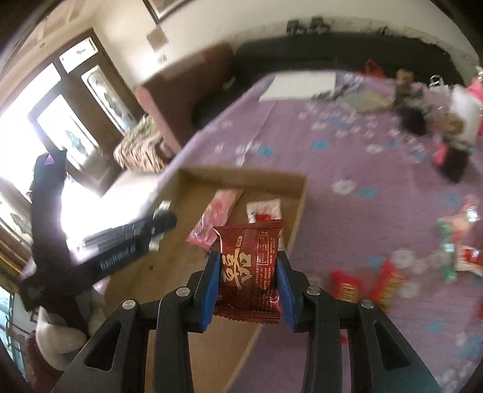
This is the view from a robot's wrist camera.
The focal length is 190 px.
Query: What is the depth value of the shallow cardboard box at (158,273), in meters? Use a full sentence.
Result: Looking through the camera, the shallow cardboard box at (158,273) is about 0.220 meters away.
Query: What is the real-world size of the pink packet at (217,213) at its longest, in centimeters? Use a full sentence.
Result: The span of the pink packet at (217,213) along its longest direction is 8.6 centimeters.
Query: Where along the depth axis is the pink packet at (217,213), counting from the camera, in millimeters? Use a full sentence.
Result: The pink packet at (217,213) has a depth from the camera of 224 millimeters.
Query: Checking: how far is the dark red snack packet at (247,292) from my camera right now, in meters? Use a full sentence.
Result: The dark red snack packet at (247,292) has a depth from the camera of 0.100 meters.
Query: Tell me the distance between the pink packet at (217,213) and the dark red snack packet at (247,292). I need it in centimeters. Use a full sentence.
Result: The straight-line distance between the pink packet at (217,213) and the dark red snack packet at (247,292) is 13.5 centimeters.
